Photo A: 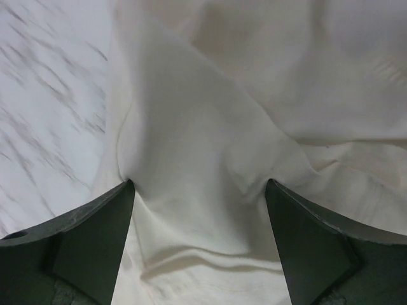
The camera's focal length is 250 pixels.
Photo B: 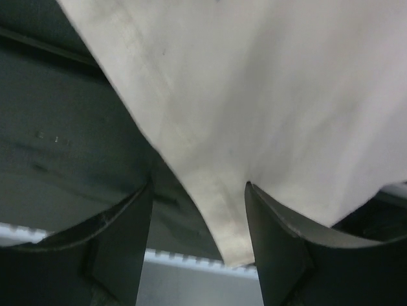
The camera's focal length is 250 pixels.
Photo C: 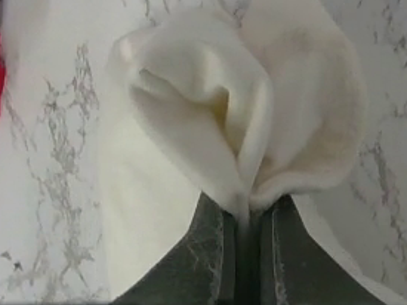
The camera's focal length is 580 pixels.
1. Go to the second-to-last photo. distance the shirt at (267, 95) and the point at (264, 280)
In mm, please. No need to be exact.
86 millimeters
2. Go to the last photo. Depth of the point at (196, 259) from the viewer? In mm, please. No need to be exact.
96 millimeters
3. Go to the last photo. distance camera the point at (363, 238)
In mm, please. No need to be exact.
265 millimeters
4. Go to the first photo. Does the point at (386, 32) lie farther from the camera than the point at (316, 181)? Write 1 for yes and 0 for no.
0
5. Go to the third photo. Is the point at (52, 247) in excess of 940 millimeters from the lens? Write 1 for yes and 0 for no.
0
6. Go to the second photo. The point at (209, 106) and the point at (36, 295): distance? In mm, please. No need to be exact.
100 millimeters
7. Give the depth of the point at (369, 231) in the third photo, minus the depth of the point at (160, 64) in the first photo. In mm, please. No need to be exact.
122 millimeters
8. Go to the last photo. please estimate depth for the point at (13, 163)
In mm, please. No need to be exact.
472 millimeters
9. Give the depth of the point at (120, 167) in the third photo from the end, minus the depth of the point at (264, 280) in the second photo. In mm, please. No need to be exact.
61 millimeters
